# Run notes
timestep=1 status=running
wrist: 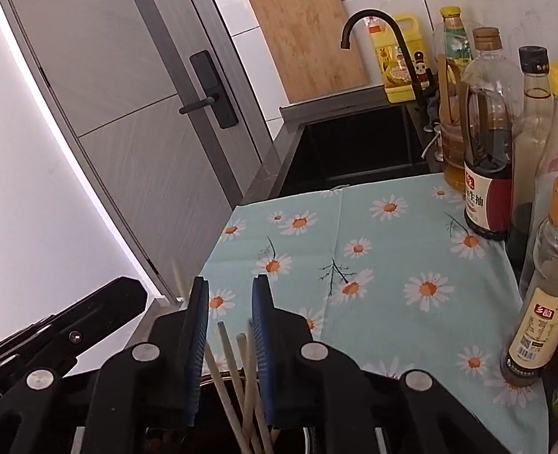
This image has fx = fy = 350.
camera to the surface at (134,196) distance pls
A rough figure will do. As far as I can tell, the surface at (134,196) is 147 cm from the camera.
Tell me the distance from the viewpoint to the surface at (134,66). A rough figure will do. The surface at (134,66) has a depth from the camera of 107 cm.
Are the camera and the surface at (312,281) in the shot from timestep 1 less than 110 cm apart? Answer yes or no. yes
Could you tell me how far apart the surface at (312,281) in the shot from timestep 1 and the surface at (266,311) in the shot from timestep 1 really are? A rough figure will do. The vector from the surface at (312,281) in the shot from timestep 1 to the surface at (266,311) in the shot from timestep 1 has a length of 37 cm.
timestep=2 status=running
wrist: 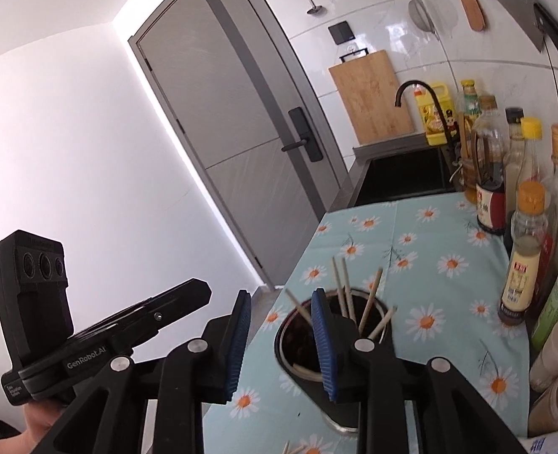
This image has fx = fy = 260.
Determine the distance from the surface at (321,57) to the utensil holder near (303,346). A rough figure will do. The real-world distance between the surface at (321,57) and the utensil holder near (303,346) is approximately 108 cm.
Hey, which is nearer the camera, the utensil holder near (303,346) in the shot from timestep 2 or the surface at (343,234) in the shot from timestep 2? Comparing the utensil holder near (303,346) in the shot from timestep 2 and the surface at (343,234) in the shot from timestep 2, the smaller distance from the camera belongs to the utensil holder near (303,346) in the shot from timestep 2.
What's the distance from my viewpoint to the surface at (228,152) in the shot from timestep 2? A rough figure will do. The surface at (228,152) in the shot from timestep 2 lies at roughly 145 cm from the camera.
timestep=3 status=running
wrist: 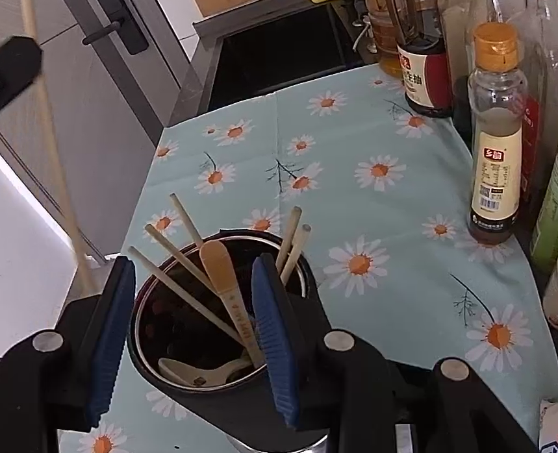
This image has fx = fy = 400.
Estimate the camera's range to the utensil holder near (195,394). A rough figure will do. Along the camera's viewing axis, the utensil holder near (195,394) is 17 cm out.
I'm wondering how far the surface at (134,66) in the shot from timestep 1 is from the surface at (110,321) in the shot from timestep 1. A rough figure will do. The surface at (110,321) in the shot from timestep 1 and the surface at (134,66) in the shot from timestep 1 are 121 cm apart.
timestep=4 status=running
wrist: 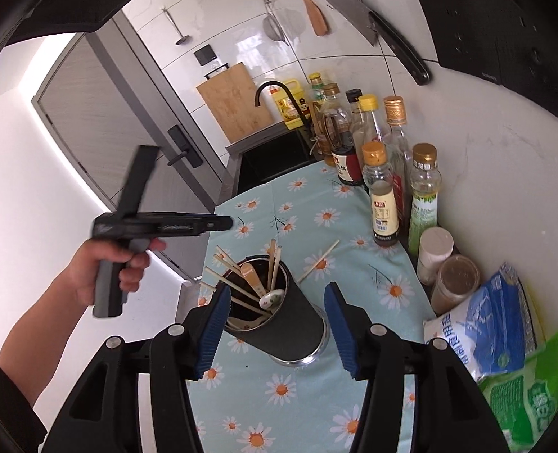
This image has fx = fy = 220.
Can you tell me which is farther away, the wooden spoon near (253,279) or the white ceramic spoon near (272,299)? Between the wooden spoon near (253,279) and the white ceramic spoon near (272,299), the one lying at greater depth is the wooden spoon.
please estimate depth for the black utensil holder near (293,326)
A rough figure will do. As far as I can tell, the black utensil holder near (293,326) is 24 cm from the camera.
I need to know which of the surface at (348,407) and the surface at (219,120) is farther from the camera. Seen from the camera, of the surface at (348,407) and the surface at (219,120) the further one is the surface at (219,120).
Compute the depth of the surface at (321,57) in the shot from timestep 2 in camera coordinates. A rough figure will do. From where the picture was taken, the surface at (321,57) in the shot from timestep 2 is about 91 cm away.
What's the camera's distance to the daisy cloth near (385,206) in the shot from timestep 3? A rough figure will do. The daisy cloth near (385,206) in the shot from timestep 3 lies at roughly 43 cm from the camera.
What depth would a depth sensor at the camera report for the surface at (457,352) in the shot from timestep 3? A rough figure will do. The surface at (457,352) in the shot from timestep 3 has a depth from the camera of 30 cm.
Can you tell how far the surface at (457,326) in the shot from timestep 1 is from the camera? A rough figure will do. The depth at the surface at (457,326) in the shot from timestep 1 is 33 cm.
